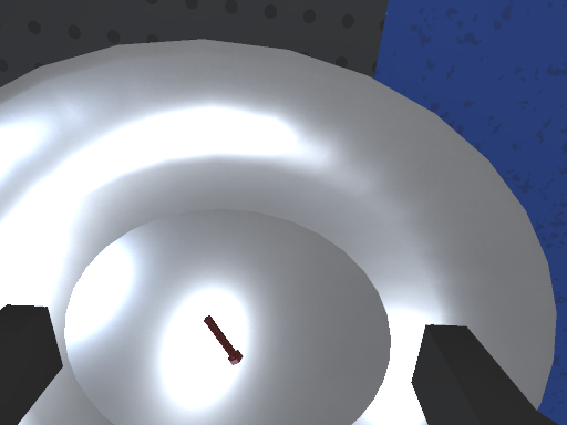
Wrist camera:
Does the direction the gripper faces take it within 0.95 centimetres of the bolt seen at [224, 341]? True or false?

false

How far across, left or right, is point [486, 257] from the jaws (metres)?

0.069 right

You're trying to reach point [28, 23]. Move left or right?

left

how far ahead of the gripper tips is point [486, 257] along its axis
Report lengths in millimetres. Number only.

17

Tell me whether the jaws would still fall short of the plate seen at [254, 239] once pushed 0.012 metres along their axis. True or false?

true

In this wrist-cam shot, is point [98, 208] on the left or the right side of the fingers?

left

